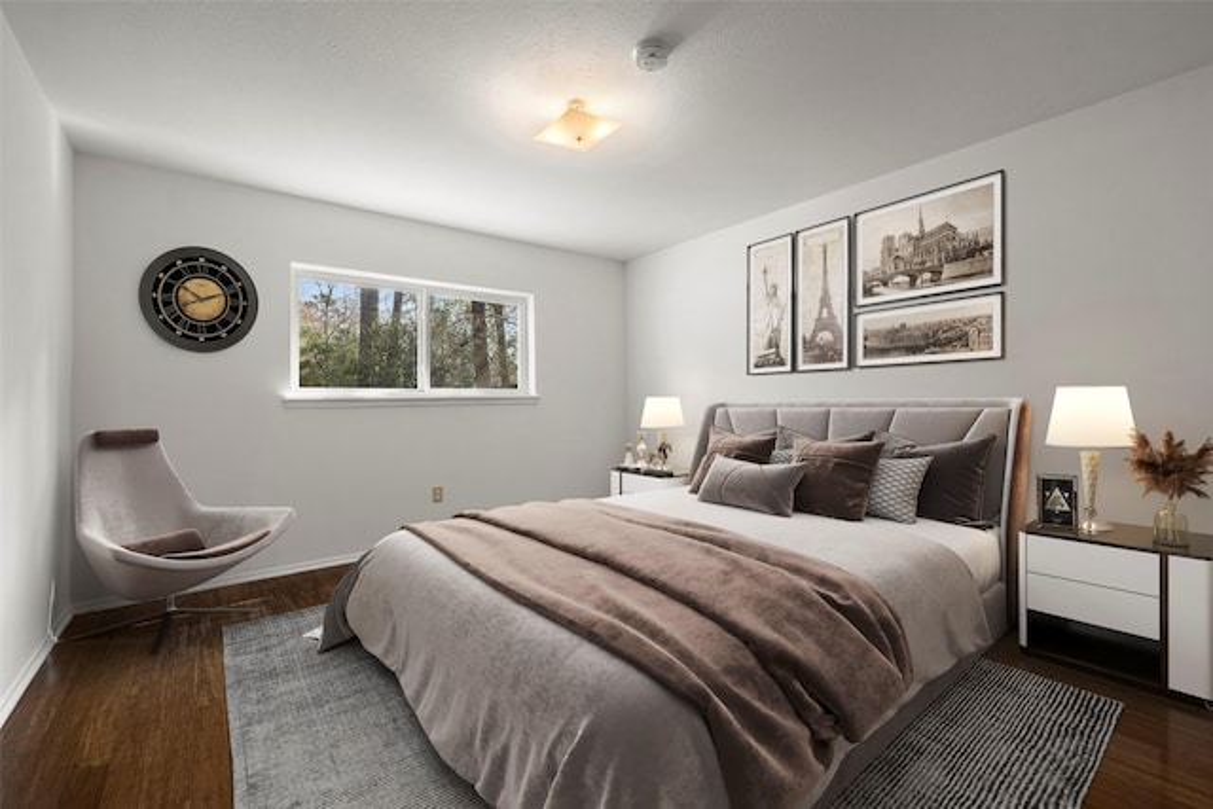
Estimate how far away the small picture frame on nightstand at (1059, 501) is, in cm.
252.9
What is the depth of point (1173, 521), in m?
2.22
